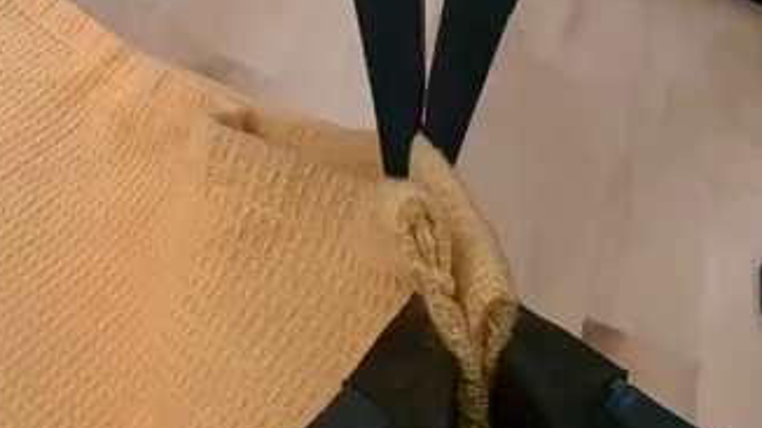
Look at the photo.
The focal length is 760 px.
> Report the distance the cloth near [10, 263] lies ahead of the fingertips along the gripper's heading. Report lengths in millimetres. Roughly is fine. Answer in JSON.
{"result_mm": 114}
